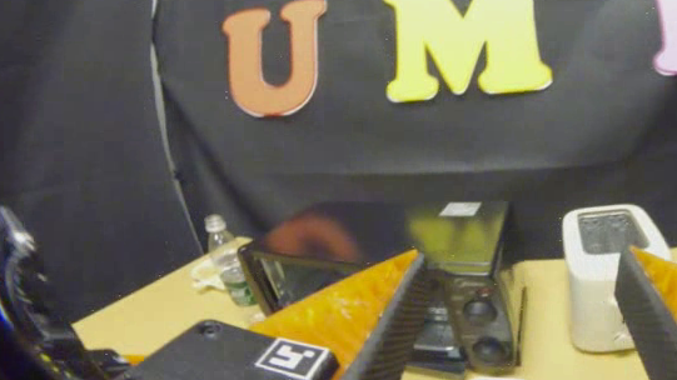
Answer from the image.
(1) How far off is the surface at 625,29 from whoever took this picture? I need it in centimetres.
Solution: Approximately 54.7 cm
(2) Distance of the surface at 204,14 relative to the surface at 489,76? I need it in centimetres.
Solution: Approximately 75.0 cm
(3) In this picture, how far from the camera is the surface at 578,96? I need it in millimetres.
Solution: Approximately 639 mm
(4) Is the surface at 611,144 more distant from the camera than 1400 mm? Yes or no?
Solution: No
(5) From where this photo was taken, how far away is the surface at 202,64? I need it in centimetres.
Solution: Approximately 96.8 cm
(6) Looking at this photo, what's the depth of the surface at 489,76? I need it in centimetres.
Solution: Approximately 72.1 cm
